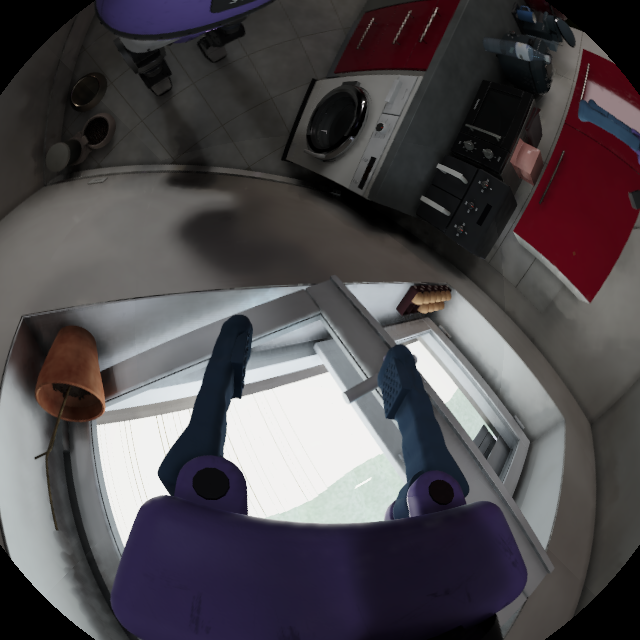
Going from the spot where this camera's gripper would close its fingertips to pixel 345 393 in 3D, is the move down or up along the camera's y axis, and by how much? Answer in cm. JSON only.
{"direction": "down", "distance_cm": 6.2}

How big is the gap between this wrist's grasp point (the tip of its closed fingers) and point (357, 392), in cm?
13.8

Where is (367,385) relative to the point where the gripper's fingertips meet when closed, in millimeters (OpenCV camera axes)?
(54, 55, 122)

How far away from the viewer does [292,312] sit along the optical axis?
393 millimetres

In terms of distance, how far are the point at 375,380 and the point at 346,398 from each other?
0.131 ft

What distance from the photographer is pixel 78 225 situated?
0.343 metres

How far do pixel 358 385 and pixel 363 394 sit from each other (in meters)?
0.012

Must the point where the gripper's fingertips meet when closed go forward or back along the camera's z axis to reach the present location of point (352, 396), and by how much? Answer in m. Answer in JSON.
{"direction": "forward", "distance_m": 0.114}

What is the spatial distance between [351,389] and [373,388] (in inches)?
1.05

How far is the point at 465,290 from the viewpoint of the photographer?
0.925 metres

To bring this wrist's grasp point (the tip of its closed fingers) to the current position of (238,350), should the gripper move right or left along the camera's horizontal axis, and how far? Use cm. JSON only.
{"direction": "left", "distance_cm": 3.6}

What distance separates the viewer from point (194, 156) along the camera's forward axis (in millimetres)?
1003

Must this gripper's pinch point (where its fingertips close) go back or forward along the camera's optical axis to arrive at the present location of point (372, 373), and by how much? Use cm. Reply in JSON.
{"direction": "forward", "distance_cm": 19.2}

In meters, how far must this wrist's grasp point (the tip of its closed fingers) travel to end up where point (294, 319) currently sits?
0.254

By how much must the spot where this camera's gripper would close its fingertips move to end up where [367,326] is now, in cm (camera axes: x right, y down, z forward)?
(7.8, -0.8, 24.6)

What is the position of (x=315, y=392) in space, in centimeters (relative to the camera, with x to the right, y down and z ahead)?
(-7.6, 122.2, 384.3)

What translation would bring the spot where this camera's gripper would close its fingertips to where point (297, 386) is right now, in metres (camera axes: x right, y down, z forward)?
(-0.375, 1.089, 3.676)

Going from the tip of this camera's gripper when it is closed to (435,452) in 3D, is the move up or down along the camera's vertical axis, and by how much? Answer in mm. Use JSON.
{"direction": "down", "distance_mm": 28}

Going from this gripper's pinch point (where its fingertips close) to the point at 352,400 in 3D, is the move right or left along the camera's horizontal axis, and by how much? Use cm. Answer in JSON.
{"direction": "right", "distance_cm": 3.6}

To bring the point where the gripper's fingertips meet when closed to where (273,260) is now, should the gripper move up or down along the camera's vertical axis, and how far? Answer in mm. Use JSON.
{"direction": "up", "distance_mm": 149}
